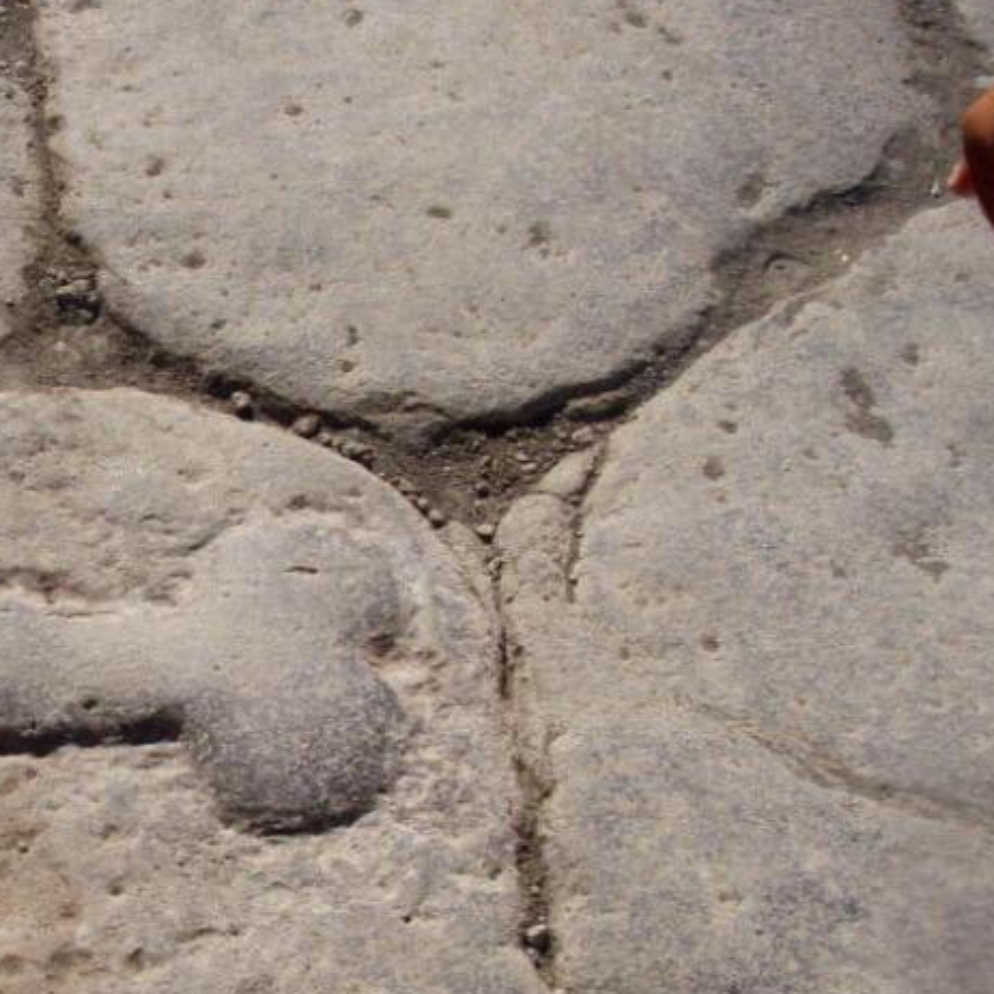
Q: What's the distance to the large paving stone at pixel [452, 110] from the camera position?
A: about 81.4 in
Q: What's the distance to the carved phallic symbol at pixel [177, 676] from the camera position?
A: about 70.7 in
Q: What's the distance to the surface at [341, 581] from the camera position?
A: about 72.7 in
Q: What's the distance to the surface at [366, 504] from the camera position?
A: about 74.1 in
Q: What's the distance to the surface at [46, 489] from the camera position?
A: about 74.1 in
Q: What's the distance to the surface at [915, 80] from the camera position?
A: about 82.7 in
